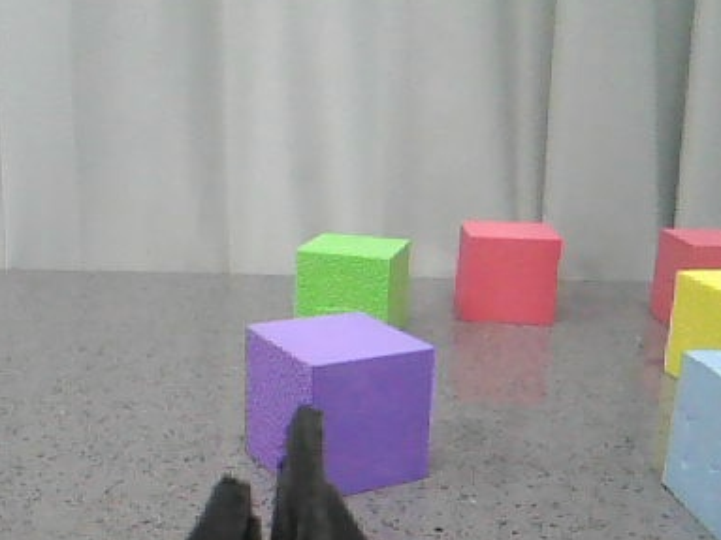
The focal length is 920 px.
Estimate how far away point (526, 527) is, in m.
0.360
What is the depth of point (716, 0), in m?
0.708
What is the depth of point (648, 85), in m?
0.725
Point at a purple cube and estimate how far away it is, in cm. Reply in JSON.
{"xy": [347, 365], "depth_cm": 36.5}
